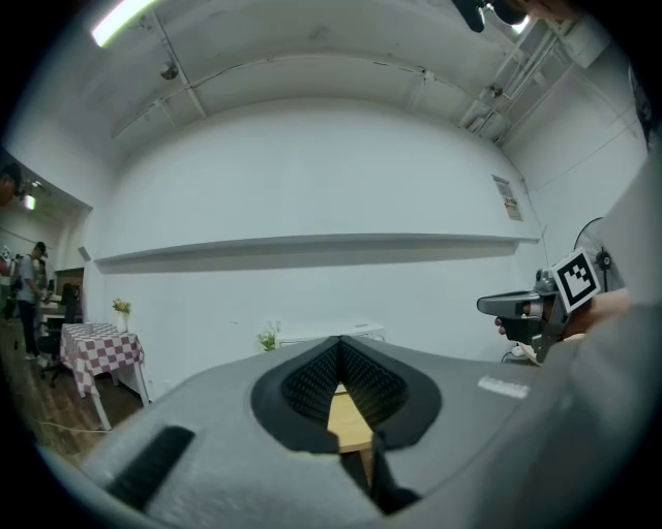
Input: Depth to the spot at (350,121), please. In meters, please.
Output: 1.080 m
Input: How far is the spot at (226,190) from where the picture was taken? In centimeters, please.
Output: 87.9 cm
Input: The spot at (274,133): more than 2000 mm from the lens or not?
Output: No
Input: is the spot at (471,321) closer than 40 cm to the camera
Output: No
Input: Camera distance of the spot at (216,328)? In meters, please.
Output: 0.856 m
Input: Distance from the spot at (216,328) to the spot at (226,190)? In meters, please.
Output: 0.935 m
